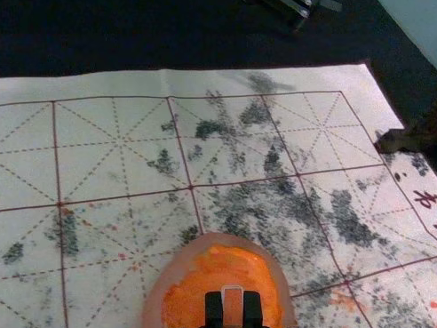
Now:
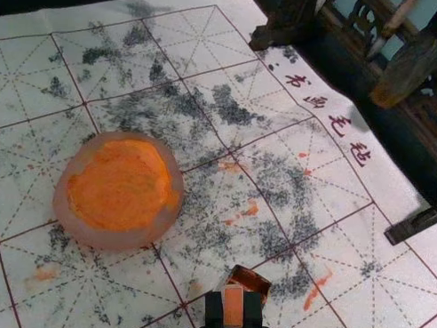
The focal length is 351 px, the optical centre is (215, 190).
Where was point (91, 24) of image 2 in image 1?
[209, 93]
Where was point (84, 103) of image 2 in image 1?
[191, 187]
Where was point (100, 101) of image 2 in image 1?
[208, 187]
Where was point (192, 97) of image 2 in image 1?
[308, 200]
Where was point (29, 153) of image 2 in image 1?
[123, 238]
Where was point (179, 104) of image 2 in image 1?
[293, 206]
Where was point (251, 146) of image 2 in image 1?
[373, 279]
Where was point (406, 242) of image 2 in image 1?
out of view
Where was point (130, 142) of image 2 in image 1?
[238, 251]
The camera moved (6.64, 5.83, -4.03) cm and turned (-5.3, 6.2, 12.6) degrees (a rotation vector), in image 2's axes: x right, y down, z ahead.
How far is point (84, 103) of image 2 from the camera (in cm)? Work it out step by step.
Same point in image 1: (191, 187)
Lens distortion: small
With the camera's turn undone = (191, 187) rotated by (5.3, -6.2, -12.6) degrees = (149, 164)
Shift in x = 149 - 84 = 65 px
Pixels from centre = 149 - 215 = -66 px
Depth = (focal length × move right - pixels from centre × move ahead) / shift = (351 × 6.64 - (-66) × (-4.03)) / 65 = (2330.64 - 265.98) / 65 = 2064.66 / 65 = 31.8 cm
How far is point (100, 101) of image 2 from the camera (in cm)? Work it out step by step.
Same point in image 1: (208, 187)
Lens distortion: small
With the camera's turn undone = (208, 187) rotated by (5.3, -6.2, -12.6) degrees = (166, 160)
Shift in x = 166 - 100 = 66 px
Pixels from centre = 166 - 215 = -49 px
Depth = (focal length × move right - pixels from centre × move ahead) / shift = (351 × 6.64 - (-49) × (-4.03)) / 66 = (2330.64 - 197.47) / 66 = 2133.17 / 66 = 32.3 cm
